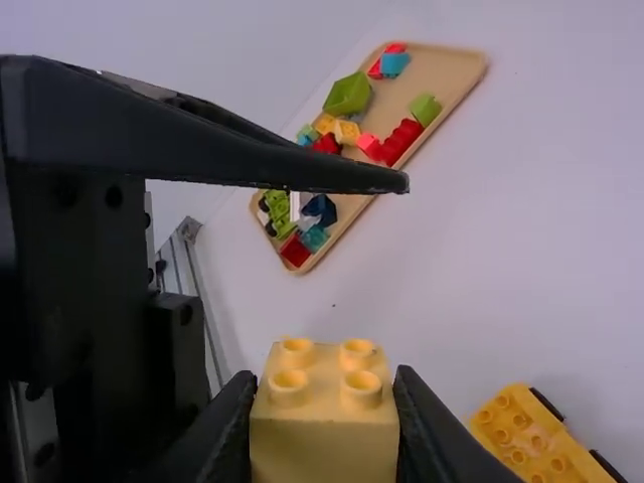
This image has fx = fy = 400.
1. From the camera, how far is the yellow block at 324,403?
Looks like 86 mm.
